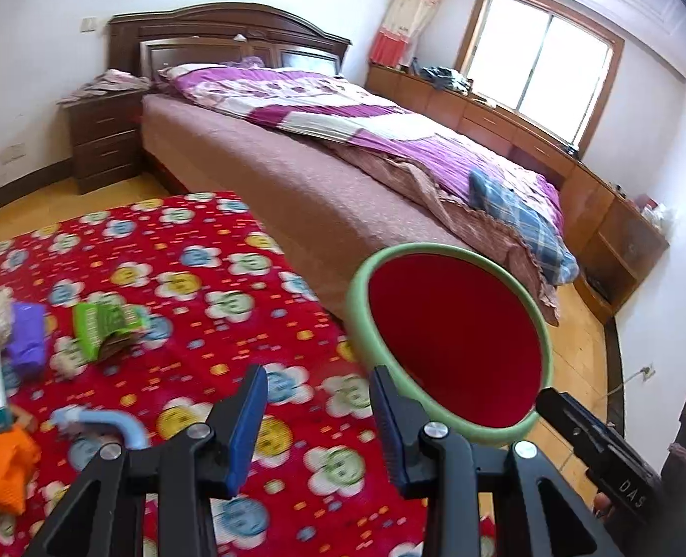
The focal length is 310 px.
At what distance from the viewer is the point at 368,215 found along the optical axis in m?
0.68

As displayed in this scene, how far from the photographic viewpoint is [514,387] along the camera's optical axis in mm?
311

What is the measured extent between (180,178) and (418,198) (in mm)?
961

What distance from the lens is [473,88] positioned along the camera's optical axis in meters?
2.61

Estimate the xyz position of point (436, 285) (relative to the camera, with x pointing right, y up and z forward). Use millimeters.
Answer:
(121, -8, 388)

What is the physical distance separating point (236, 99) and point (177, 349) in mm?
1253

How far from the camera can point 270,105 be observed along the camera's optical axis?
1089mm

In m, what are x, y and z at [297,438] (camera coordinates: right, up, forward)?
(-0.028, -0.103, 0.179)

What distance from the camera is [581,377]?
1.15m

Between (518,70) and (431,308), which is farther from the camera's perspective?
(518,70)

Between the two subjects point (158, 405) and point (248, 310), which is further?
point (248, 310)

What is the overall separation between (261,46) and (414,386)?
7.791 ft

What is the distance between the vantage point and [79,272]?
22.0 cm

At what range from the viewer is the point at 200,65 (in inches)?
47.48

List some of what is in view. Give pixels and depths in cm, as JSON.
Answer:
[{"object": "red flower-print blanket", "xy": [206, 313], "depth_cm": 23.4}]

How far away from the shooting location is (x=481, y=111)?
2333 mm

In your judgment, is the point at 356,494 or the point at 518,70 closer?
the point at 356,494

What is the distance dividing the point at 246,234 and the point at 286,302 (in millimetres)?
108
